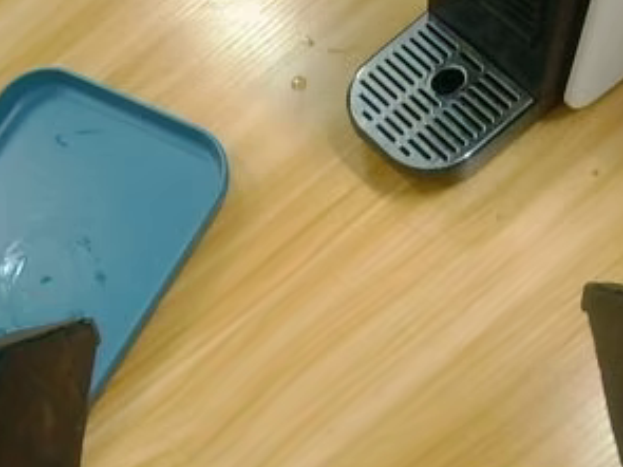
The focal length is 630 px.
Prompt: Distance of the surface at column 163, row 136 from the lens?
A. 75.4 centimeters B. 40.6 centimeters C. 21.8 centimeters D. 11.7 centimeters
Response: B. 40.6 centimeters

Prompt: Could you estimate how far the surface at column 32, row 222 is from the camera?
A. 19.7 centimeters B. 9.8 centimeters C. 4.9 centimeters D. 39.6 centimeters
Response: D. 39.6 centimeters

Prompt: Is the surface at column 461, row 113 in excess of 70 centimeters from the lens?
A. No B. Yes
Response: A. No

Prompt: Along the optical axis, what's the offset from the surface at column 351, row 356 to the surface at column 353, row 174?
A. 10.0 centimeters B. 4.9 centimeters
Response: B. 4.9 centimeters

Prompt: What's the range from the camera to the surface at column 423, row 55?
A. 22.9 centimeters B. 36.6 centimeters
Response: B. 36.6 centimeters

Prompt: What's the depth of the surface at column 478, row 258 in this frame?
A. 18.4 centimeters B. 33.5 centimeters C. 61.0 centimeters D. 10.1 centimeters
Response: B. 33.5 centimeters

